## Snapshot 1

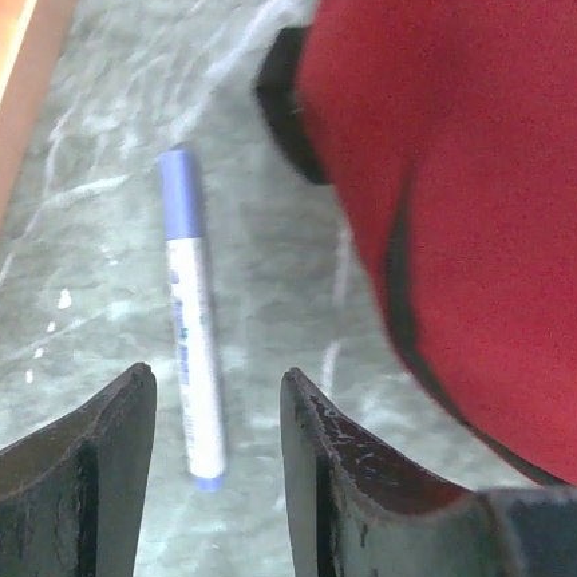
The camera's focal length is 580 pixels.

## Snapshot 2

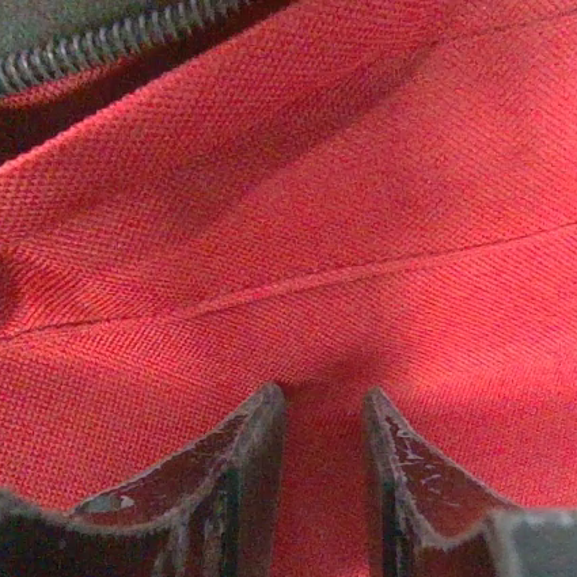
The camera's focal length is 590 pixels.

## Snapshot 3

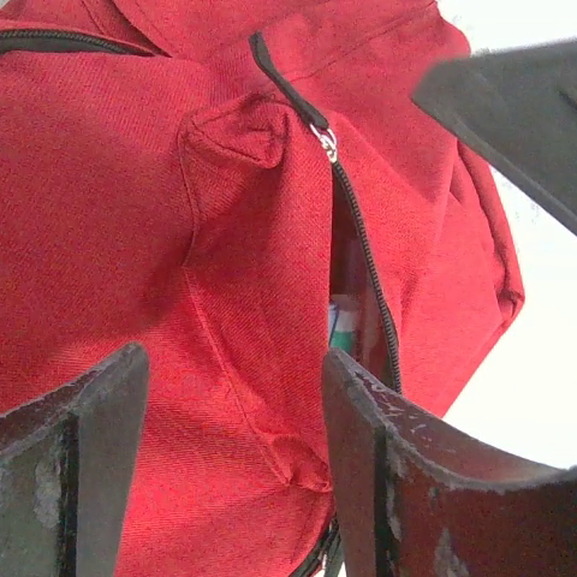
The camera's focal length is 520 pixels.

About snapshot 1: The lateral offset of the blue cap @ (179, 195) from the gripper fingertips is 1.6 centimetres to the left.
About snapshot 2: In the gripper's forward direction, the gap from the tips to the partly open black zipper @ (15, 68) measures 0.9 centimetres.
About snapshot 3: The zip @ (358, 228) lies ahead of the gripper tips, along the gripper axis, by 6.5 centimetres.
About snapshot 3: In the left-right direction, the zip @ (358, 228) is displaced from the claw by 4.6 centimetres to the right.
